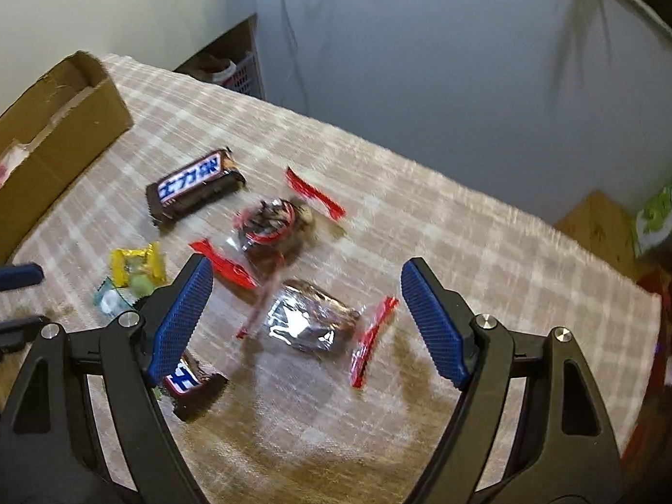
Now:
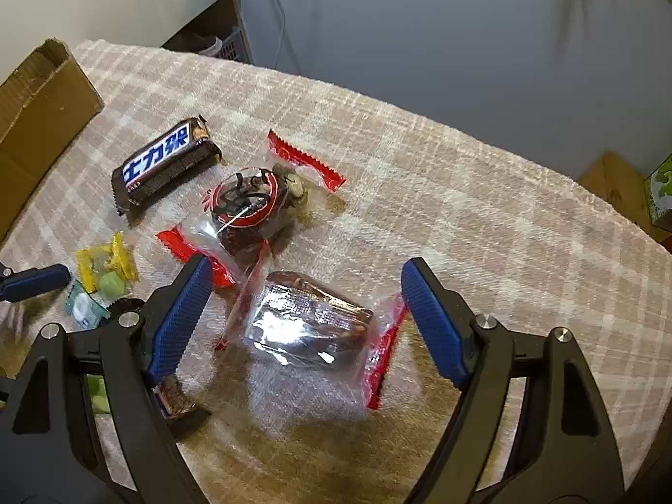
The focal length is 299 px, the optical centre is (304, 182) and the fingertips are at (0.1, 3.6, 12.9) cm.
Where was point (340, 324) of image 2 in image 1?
[336, 319]
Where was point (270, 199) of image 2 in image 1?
[288, 223]
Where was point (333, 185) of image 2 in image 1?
[335, 215]
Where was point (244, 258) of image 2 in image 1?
[263, 267]
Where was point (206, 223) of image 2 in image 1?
[230, 238]
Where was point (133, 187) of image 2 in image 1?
[168, 203]
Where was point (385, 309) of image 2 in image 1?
[369, 313]
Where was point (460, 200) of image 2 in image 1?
[436, 233]
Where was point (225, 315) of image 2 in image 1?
[242, 312]
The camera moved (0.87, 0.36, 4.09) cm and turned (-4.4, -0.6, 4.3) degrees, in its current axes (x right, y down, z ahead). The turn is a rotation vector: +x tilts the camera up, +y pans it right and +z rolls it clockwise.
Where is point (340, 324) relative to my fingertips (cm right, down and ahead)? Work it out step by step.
Match in image 1: (336, 319)
Lens distortion: small
Without the rotation = (336, 319) rotated by (4.4, 0.6, -4.3) degrees = (347, 290)
Disparity in y = 290 - 324 = -34 px
Pixels from centre = 290 - 182 = 108 px
Depth = (focal length × move down - pixels from centre × move ahead) / disparity = (299 × 0.36 - 108 × 4.09) / (-34) = (107.64 - 441.72) / (-34) = -334.08 / (-34) = 9.8 cm
Right of the camera ≈ 1.3 cm
Down from the camera ≈ 5.1 cm
From the fingertips = (right, down, depth) - fingertips = (1.3, 5.1, 9.8) - (0.1, 3.6, 12.9) = (1.2, 1.5, -3.1) cm
Between the fingers? maybe
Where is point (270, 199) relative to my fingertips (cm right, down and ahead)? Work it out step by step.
Match in image 1: (288, 223)
Lens distortion: small
Without the rotation = (288, 223) rotated by (4.4, 0.6, -4.3) degrees = (293, 201)
Disparity in x = 293 - 270 = 23 px
Pixels from centre = 293 - 304 = -11 px
Depth = (focal length × move right - pixels from centre × move ahead) / disparity = (299 × 0.87 - (-11) × 4.09) / 23 = (260.13 - (-44.99)) / 23 = 305.12 / 23 = 13.3 cm
Right of the camera = (x - centre x) × depth / focal length = (270 - 304) × 13.3 / 299 = -1.5 cm
Down from the camera = (y - centre y) × depth / focal length = (199 - 182) × 13.3 / 299 = 0.8 cm
From the fingertips = (right, down, depth) - fingertips = (-1.5, 0.8, 13.3) - (0.1, 3.6, 12.9) = (-1.6, -2.8, 0.4) cm
Between the fingers? no
